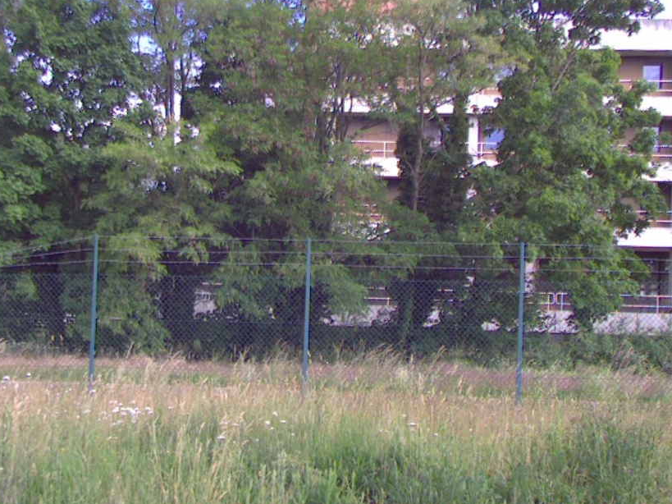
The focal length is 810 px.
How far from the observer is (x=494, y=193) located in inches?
922

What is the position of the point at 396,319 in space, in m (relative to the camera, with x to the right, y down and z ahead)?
(1.86, 2.07, 26.13)

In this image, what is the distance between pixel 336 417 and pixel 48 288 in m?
20.6

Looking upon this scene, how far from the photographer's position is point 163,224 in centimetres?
2020

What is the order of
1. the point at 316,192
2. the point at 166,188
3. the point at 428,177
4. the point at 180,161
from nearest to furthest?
the point at 180,161 < the point at 316,192 < the point at 166,188 < the point at 428,177

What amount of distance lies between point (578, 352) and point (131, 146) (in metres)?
14.4

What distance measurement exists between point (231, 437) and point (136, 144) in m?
13.8

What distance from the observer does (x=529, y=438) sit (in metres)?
7.16

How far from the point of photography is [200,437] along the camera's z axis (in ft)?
20.0

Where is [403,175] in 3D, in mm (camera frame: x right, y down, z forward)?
(2112, -2397, 27579)

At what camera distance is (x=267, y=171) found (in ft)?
67.1

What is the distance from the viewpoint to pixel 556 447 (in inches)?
260

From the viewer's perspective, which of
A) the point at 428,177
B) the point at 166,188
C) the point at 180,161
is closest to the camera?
the point at 180,161

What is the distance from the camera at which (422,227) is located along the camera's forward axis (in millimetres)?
22110

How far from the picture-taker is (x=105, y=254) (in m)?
21.7

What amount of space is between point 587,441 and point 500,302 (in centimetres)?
2018

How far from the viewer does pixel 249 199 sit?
2180 centimetres

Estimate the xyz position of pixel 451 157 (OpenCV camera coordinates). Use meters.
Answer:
(3.24, -2.58, 24.35)

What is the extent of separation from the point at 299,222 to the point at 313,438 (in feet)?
47.9

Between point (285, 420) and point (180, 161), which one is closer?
point (285, 420)

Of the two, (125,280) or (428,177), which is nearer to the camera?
(125,280)

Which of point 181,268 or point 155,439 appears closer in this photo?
point 155,439

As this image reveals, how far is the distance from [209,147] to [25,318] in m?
10.7
